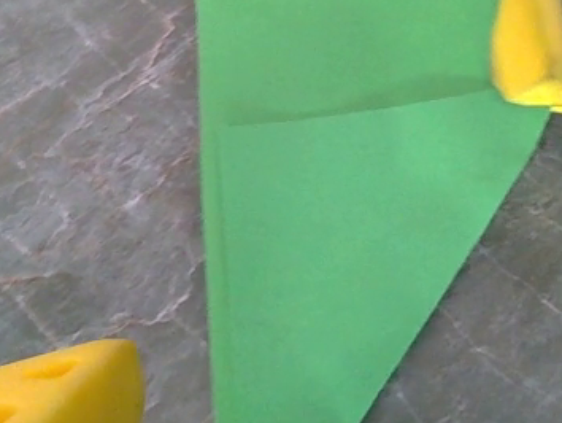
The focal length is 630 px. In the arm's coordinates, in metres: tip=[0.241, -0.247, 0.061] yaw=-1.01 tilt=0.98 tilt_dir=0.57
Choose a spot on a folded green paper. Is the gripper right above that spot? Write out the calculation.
Folded green paper: pixel (337, 201)
Spot straight below the gripper: (358, 410)
Error right in the image ≈ -0.004 m
Error up in the image ≈ 0.048 m
Image right, in the arm's axes = (cos(yaw), sin(yaw)) = (cos(-1.01), sin(-1.01)) = (0.532, -0.847)
Image up, in the arm's axes = (-sin(yaw), cos(yaw)) = (0.847, 0.532)
Move = error right × image right + error up × image up = -0.004 × (0.532, -0.847) + 0.048 × (0.847, 0.532) = (0.039, 0.029) m
Goal = tip + move = (0.241, -0.247) + (0.039, 0.029) = (0.280, -0.218) m
Distance to move = √(0.039² + 0.029²) = 0.049 m
Lined up (within 0.02 m)? 0.049 ≥ 0.02, so no
